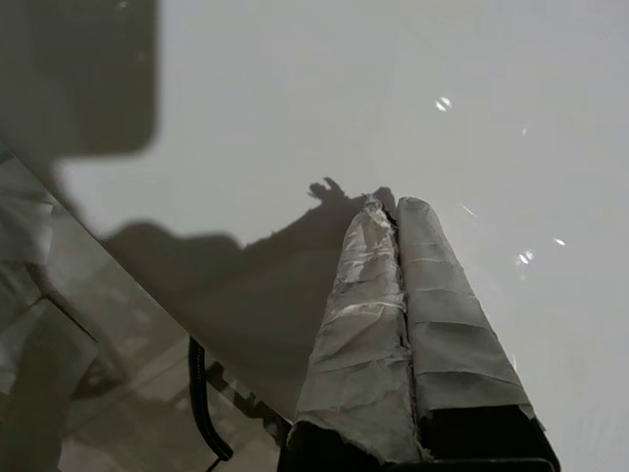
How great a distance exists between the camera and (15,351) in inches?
26.99

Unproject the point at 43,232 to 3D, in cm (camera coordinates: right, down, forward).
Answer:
(-34.0, -0.3, 64.4)

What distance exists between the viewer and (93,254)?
2.301 ft

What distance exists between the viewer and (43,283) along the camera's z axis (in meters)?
0.684

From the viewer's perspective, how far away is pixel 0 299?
664 mm

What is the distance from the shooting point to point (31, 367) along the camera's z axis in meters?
0.699

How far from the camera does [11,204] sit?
0.615 meters

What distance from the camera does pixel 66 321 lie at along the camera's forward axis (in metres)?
0.717

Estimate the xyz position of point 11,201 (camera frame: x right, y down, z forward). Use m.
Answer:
(-0.360, -0.040, 0.613)

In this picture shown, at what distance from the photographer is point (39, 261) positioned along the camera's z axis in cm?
66.5

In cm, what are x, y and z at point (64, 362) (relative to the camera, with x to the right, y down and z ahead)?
(-36.0, 18.4, 73.2)

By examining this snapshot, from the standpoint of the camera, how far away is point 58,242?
2.196 ft
